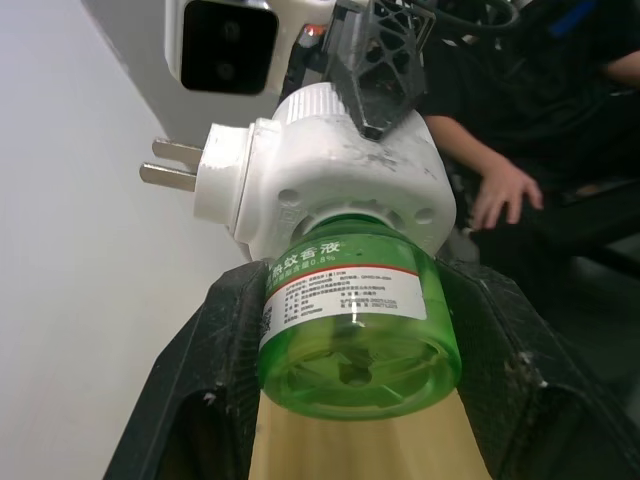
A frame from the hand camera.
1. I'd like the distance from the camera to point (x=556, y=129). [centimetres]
approximately 89.8 cm
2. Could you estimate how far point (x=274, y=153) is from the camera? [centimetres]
approximately 10.0 cm
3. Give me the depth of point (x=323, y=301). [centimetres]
approximately 7.0 cm
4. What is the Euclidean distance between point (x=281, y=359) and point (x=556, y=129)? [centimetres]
approximately 103.1 cm
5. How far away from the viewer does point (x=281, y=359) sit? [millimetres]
approximately 71 mm
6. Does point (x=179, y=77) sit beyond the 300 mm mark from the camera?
no
